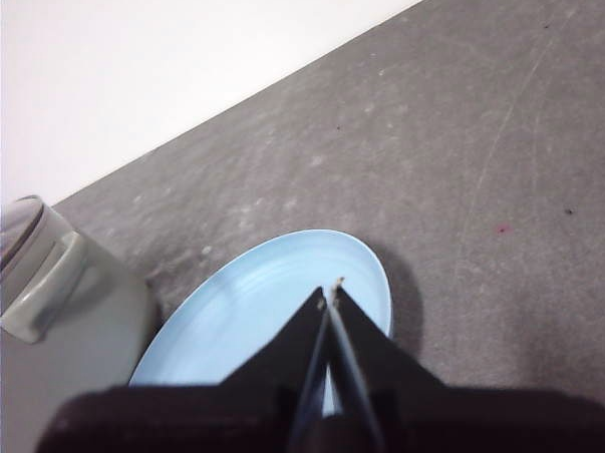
(1) Estimate the vertical offset, in the gripper frame, from the end-effector axis to the blue plate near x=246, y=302.
Solution: down by 121 millimeters
(2) For alignment with the blue plate, is a rightward move of the end effector required? Write 1 for yes and 0 for no.
Solution: 0
(3) In the approach direction, what's the distance between the fingertips and the blue plate?
Solution: approx. 188 millimeters
(4) camera to the lid near x=14, y=214 distance pls
Solution: approx. 377 millimeters
